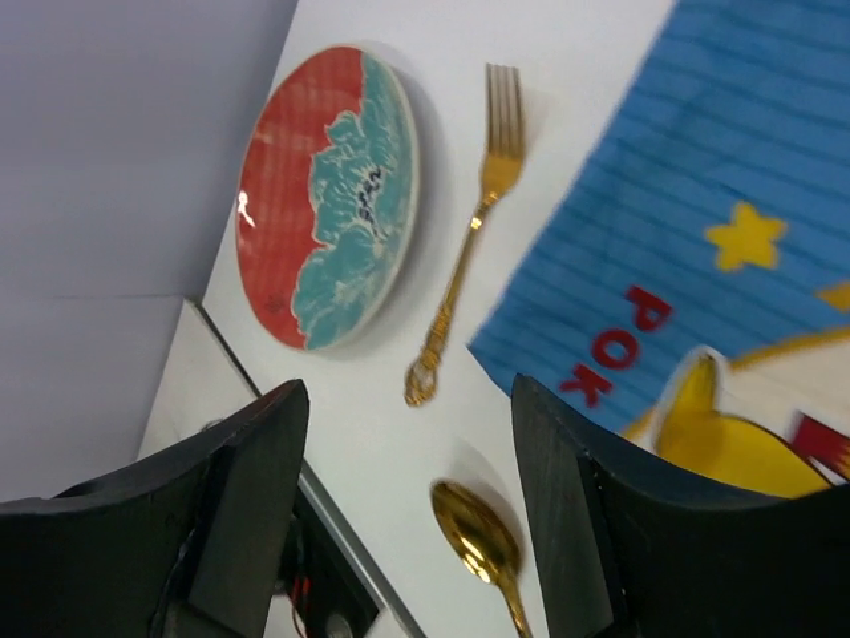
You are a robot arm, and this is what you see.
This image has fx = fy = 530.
**need to line the fingers up with the gold fork at (506, 126), which way, left or right? Use a full sentence.**
Relative to the gripper, the gold fork at (506, 126) is on the right.

**Camera view: the cloth at (697, 233) left or right of the gripper? Use a full sentence.**
With the gripper as reference, the cloth at (697, 233) sits to the right.

**Measured only along the gripper's pointing direction, how far away from the fingertips is the cloth at (697, 233)? Use a full sentence.**
The axial distance from the jaws to the cloth at (697, 233) is 8.4 cm.

**Along the approach direction, how far is the gold fork at (506, 126) past the fingertips? Use a full sentence.**
Looking down the gripper's axis, the fingertips are behind the gold fork at (506, 126) by 18.1 cm.

**Which direction and how far sideways to align the fingertips with the plate at (328, 186)? Use a full sentence.**
Lining my fingers up with the plate at (328, 186) takes a sideways move of 6.4 cm to the left.

